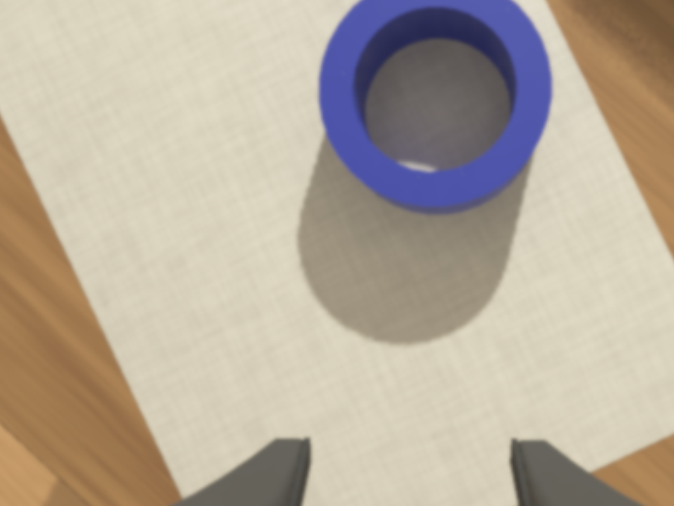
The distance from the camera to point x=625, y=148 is 38.5 cm.
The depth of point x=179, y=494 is 41.7 cm.
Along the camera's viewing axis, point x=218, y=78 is 42.1 cm out.
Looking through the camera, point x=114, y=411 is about 42.5 cm away.
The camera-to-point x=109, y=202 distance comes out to 42.9 cm.
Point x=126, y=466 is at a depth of 42.3 cm.
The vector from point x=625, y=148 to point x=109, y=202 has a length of 27.5 cm.
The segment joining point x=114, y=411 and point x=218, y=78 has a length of 18.7 cm.
